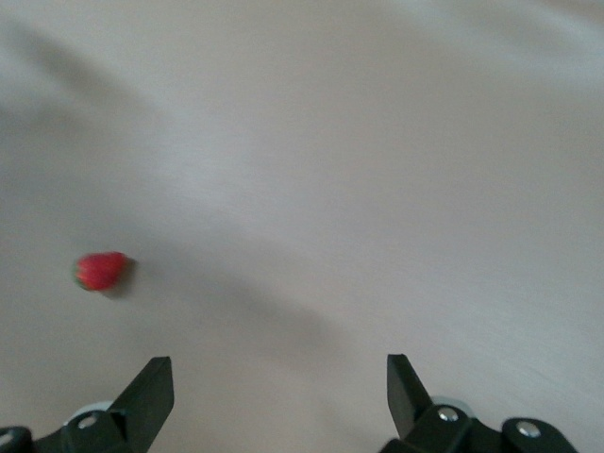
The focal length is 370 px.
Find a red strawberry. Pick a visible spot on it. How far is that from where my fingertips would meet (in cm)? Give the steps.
Where the fingertips would meet: at (280, 360), depth ≈ 16.4 cm
Red strawberry: at (97, 271), depth ≈ 29.1 cm
Forward = object depth - fingertip depth = 29.1 - 16.4 = 12.7 cm
Right of the fingertips ≈ -15.5 cm
Down from the fingertips ≈ -2.5 cm
Distance = √(forward² + right² + down²) = √(12.7² + (-15.5)² + (-2.5)²) = 20.2 cm
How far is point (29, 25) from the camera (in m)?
0.371
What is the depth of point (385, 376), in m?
0.265
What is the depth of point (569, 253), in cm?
26.6
